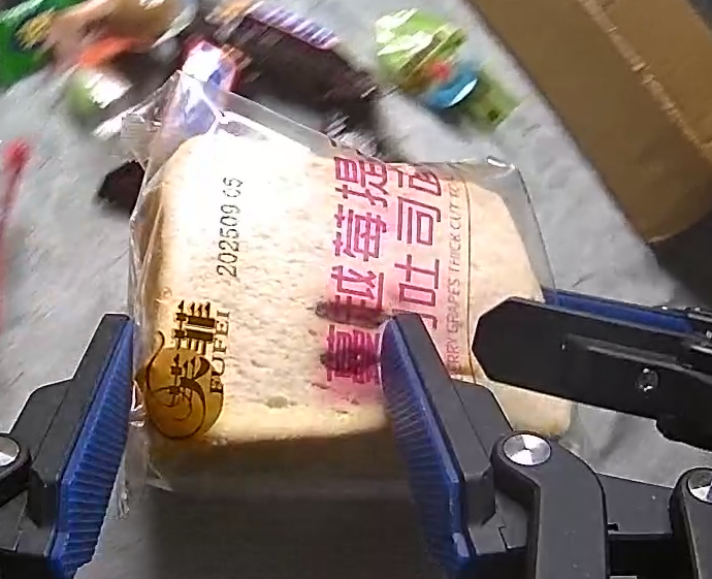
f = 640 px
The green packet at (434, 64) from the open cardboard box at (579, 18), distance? 0.089 meters
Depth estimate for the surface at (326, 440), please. 0.124 meters
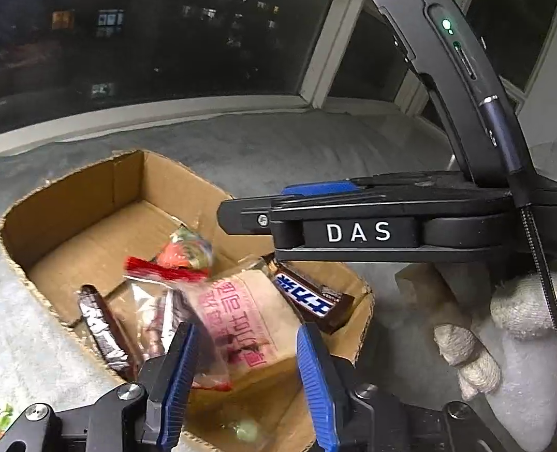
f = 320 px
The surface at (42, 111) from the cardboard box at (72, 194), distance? 0.239 meters
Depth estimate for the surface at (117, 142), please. 0.398 meters
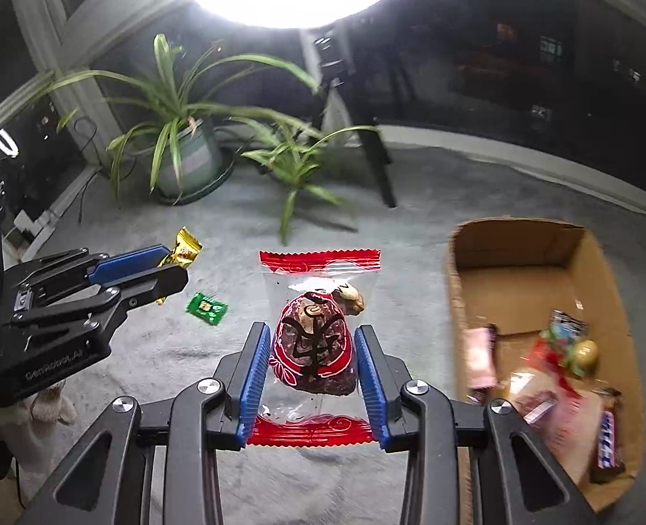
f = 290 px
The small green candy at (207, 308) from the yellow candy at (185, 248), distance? 0.141 meters
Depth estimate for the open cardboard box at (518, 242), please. 0.237 meters
